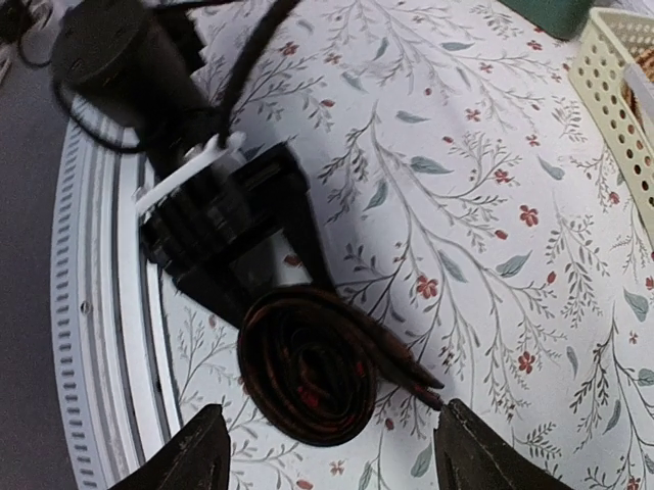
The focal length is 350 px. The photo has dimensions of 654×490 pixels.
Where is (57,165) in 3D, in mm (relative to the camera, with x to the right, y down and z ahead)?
(-289, -82, 288)

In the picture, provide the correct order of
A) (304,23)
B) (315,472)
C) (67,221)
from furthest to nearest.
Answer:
(304,23) → (67,221) → (315,472)

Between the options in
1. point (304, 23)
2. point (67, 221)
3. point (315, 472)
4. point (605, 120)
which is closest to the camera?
point (315, 472)

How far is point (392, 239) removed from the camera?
233mm

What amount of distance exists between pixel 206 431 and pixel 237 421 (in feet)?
0.498

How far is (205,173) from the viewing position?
0.101 m

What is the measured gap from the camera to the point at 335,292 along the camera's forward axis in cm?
19.2

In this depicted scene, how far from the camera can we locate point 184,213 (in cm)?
10.0

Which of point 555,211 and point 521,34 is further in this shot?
point 521,34

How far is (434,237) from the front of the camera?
9.06 inches

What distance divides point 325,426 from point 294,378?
2.8 cm

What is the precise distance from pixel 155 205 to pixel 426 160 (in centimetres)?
20.0

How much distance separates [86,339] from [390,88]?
1.079 ft

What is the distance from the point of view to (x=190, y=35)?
208mm

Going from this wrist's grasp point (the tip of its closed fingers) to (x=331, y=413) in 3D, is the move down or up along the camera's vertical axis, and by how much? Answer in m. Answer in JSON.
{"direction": "down", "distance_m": 0.031}

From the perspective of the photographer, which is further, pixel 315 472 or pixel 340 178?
pixel 340 178

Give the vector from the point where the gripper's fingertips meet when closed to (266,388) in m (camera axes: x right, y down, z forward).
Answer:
(-0.031, 0.016, 0.059)

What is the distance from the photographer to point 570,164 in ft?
0.770

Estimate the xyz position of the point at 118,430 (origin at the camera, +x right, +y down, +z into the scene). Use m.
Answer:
(-0.163, 0.145, 0.209)

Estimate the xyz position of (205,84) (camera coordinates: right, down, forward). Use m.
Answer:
(-0.116, -0.150, 0.293)

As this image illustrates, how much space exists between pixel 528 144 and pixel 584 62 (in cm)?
10.5

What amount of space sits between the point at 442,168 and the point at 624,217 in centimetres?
16.7

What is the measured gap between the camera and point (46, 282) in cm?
25.1

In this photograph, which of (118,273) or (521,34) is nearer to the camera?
(118,273)

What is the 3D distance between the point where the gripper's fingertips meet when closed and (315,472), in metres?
0.140

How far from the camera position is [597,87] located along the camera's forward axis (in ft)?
0.719

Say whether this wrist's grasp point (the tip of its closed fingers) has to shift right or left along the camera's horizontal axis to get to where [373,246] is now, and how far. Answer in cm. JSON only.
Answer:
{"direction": "right", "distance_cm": 2.8}
